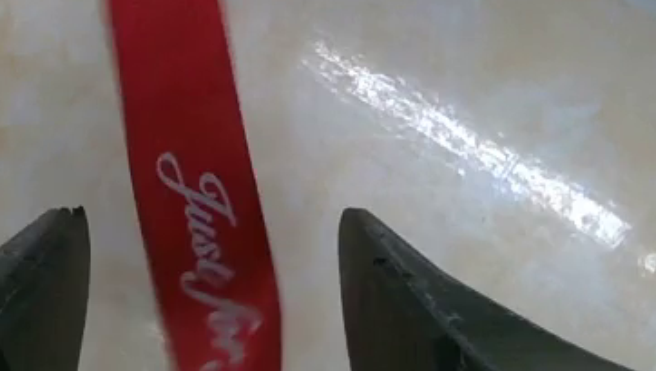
measured depth of the surface at (401, 149) (m) = 0.215
measured depth of the surface at (285, 181) (m) = 0.214
measured depth of the surface at (573, 216) (m) = 0.219
